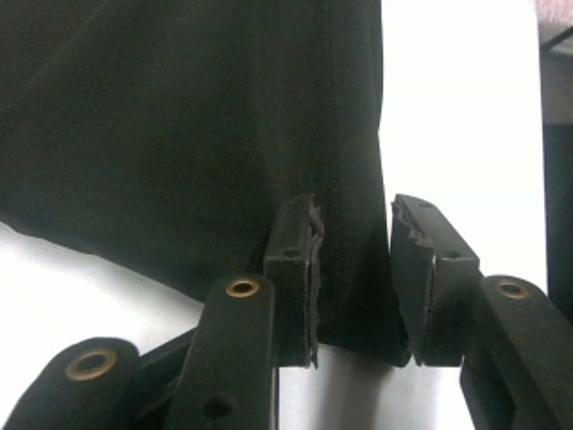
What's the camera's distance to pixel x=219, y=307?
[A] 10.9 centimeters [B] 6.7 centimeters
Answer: B
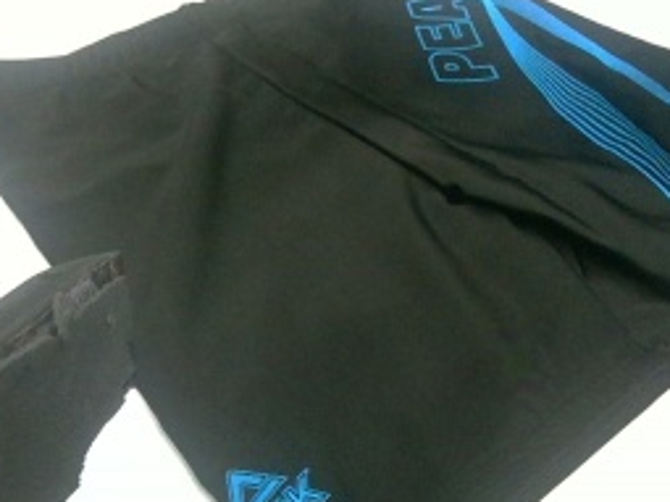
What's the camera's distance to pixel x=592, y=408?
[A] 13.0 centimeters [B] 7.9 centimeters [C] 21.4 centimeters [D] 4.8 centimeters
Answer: C
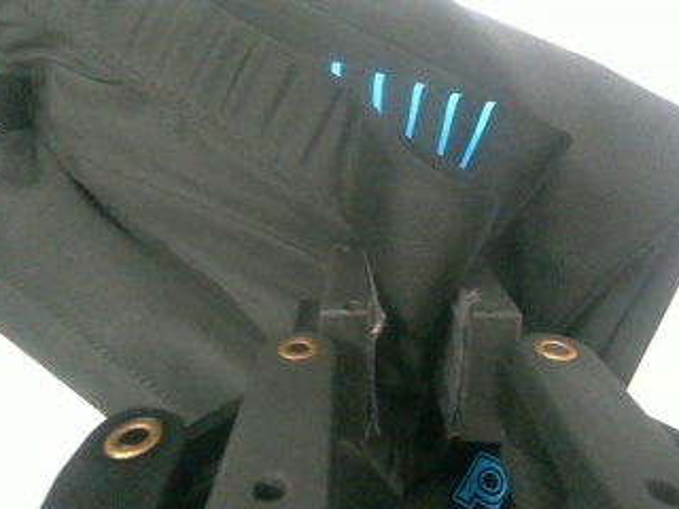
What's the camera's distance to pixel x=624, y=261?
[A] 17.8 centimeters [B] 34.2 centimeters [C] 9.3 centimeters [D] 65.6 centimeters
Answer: C
